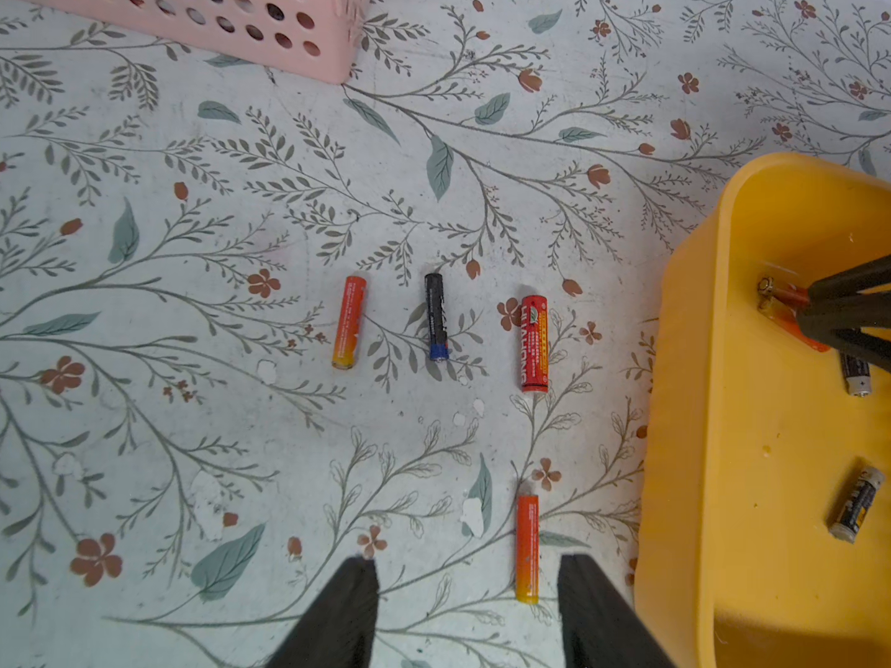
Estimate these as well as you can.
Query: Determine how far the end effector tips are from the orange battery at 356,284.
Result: Approximately 14.9 cm
